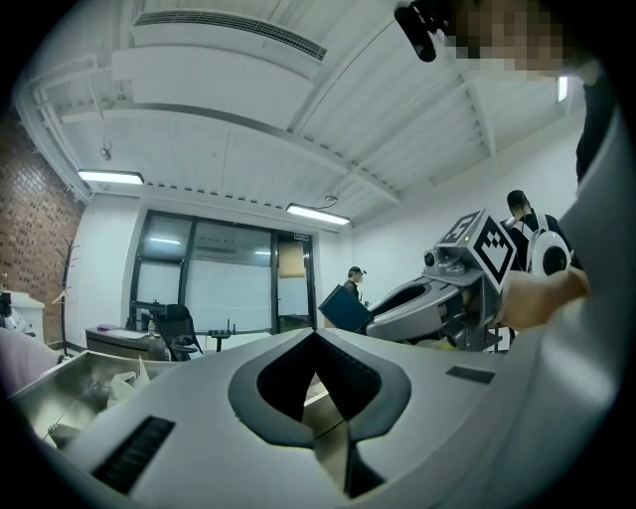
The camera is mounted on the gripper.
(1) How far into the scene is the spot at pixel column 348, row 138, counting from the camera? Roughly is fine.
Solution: About 1.6 m
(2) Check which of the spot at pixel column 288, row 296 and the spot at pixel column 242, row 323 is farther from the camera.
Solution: The spot at pixel column 288, row 296
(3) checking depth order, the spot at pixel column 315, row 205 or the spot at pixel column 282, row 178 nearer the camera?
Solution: The spot at pixel column 282, row 178
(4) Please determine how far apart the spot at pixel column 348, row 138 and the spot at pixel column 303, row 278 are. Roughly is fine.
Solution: About 2.9 m
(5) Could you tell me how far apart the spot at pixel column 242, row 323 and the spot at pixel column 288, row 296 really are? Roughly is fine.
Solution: About 1.1 m
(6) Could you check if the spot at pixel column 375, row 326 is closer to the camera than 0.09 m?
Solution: No
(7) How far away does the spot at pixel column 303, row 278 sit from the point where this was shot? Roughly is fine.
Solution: About 3.5 m
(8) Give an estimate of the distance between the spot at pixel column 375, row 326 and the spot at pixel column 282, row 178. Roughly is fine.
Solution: About 2.6 m
